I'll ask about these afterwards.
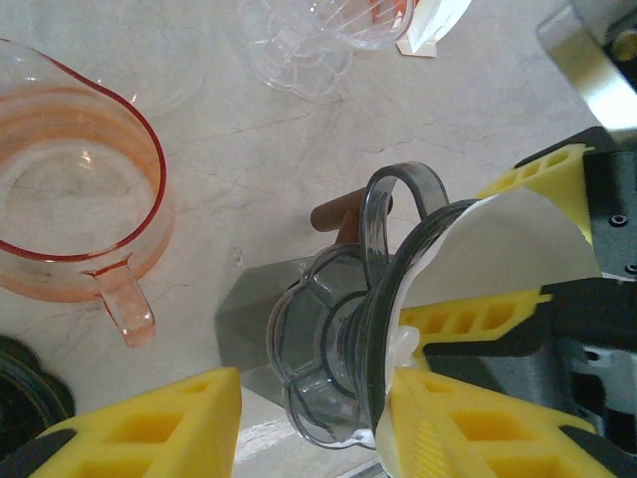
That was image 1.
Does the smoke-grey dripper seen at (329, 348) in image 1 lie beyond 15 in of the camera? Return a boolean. False
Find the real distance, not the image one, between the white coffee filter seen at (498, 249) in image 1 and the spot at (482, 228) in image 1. 0.5 in
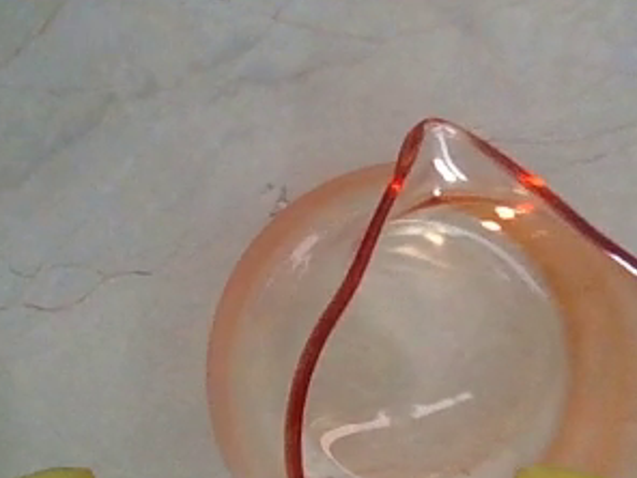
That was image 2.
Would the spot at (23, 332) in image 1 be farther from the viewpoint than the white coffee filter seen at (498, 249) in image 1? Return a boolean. True
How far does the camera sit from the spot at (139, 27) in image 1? 10.1 in
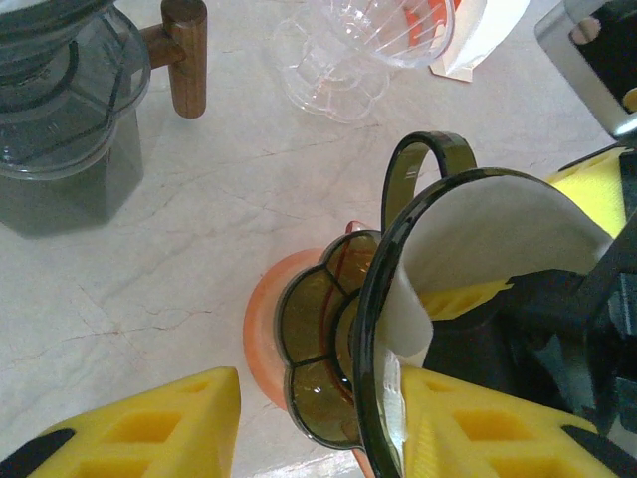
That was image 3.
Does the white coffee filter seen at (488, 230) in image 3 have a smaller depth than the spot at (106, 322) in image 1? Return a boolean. True
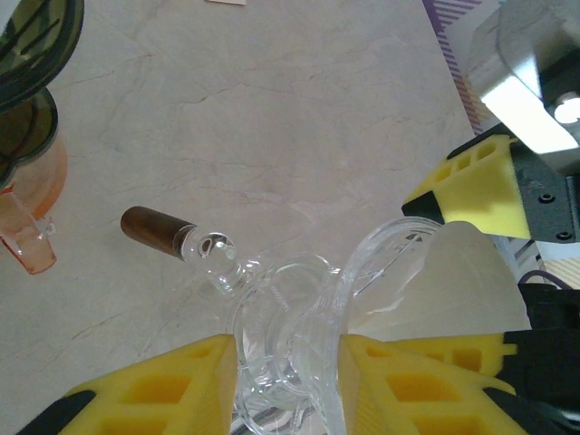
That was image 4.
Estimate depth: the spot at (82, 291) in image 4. 9.2 in
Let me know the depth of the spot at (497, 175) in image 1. 16.1 in
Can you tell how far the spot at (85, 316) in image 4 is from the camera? 9.1 in
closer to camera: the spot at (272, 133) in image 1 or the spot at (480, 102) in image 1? The spot at (272, 133) in image 1
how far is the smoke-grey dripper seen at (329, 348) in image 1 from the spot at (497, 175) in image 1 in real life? 12.7 in
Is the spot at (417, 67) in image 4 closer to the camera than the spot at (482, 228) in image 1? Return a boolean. False
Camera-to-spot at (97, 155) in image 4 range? 10.0 in
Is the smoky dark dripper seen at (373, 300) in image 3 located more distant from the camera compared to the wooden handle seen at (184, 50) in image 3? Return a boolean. False
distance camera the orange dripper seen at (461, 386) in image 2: 9.0 in
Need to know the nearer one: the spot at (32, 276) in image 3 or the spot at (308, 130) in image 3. The spot at (32, 276) in image 3
